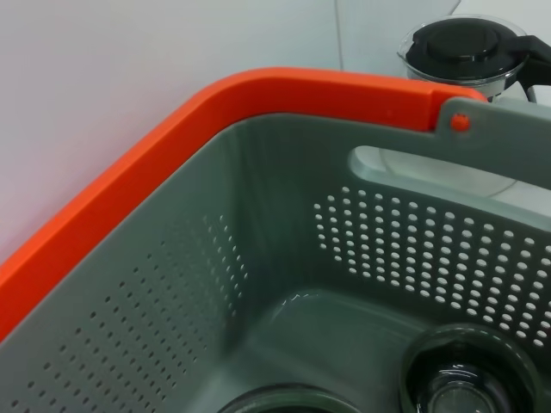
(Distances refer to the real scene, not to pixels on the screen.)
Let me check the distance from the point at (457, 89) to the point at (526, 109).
31mm
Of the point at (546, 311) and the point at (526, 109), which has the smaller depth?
the point at (526, 109)
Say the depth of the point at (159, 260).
279mm
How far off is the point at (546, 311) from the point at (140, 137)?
239mm
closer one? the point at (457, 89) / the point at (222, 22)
the point at (457, 89)
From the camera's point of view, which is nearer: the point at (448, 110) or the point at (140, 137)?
the point at (448, 110)
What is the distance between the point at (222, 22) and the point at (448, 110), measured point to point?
143mm
